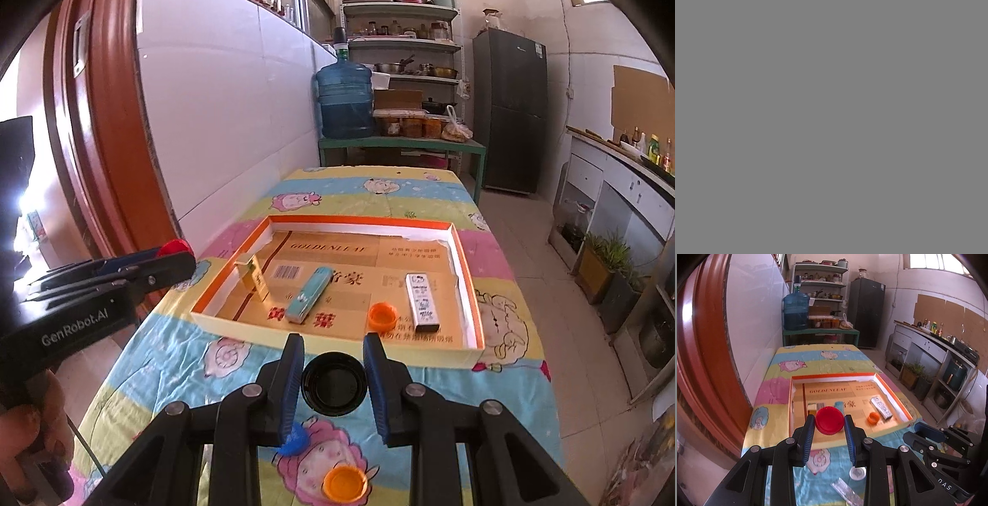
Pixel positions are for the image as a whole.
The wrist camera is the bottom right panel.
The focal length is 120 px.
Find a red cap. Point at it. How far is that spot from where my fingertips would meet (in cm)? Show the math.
Where the fingertips would meet: pixel (830, 418), depth ~ 13.1 cm
Red cap: pixel (829, 420), depth ~ 11.9 cm
Ahead = object depth - fingertip depth = 11.9 - 13.1 = -1.2 cm
Right of the fingertips ~ 0.0 cm
Down from the fingertips ~ 0.0 cm
Total distance = sqrt(ahead**2 + right**2 + down**2) = sqrt((-1.2)**2 + 0.0**2 + 0.0**2) = 1.2 cm
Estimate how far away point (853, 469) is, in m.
0.18
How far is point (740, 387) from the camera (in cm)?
22.9
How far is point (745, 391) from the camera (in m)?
0.26
